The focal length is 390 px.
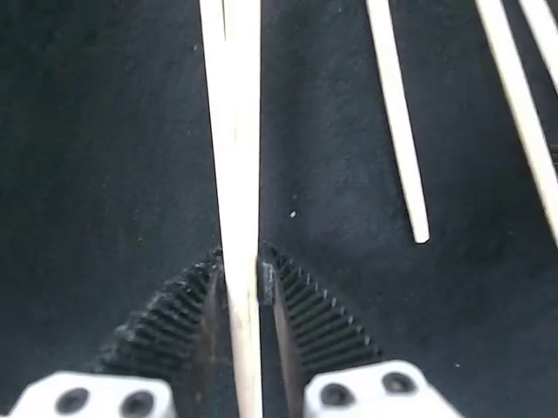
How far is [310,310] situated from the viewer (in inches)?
4.01

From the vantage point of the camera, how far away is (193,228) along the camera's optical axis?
0.144 meters

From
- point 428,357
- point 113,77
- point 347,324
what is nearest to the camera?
point 347,324

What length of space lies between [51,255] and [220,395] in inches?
3.37

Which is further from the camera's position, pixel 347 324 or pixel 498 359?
pixel 498 359

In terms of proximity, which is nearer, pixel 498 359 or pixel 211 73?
pixel 211 73

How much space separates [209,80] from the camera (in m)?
0.130

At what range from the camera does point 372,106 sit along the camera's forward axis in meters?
0.136

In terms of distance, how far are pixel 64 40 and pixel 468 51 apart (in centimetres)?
13.1

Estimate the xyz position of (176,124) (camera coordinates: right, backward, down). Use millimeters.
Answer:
(-33, -133, -27)

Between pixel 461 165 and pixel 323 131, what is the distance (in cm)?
5.2

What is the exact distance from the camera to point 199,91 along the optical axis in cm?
13.1

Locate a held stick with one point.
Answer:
[237,173]

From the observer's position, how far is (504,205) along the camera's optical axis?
150 mm

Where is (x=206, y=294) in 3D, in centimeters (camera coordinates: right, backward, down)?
(-1.8, -10.6, 2.4)

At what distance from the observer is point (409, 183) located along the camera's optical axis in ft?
0.472

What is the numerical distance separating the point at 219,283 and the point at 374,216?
6.5 centimetres

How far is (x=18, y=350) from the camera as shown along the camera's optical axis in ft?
0.502
